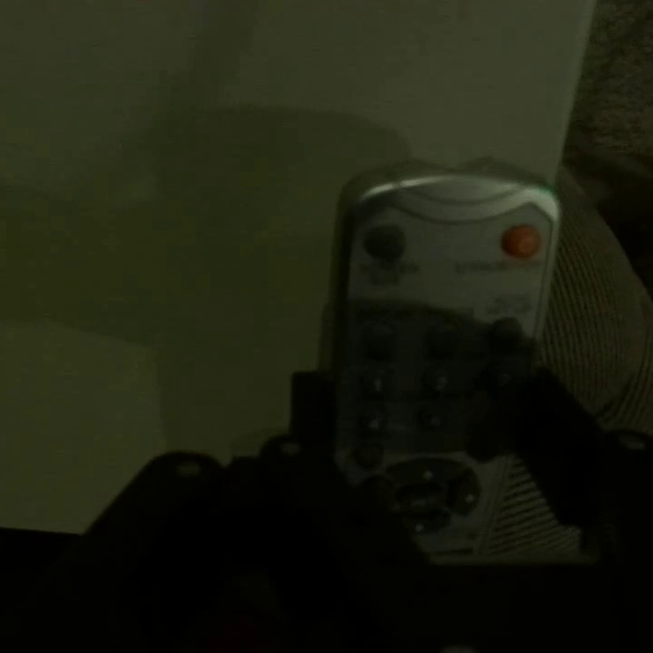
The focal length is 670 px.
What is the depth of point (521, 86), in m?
0.154
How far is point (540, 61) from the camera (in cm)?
15.1
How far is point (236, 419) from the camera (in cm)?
21.7
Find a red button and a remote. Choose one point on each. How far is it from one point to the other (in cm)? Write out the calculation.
Red button: pixel (522, 237), depth ~ 14.1 cm
Remote: pixel (445, 260), depth ~ 14.3 cm
Offset in the image plane ~ 1.6 cm
Depth offset = 14.3 - 14.1 = 0.2 cm
Total distance = sqrt(offset in the image plane**2 + depth offset**2) = sqrt(1.6**2 + 0.2**2) = 1.6 cm
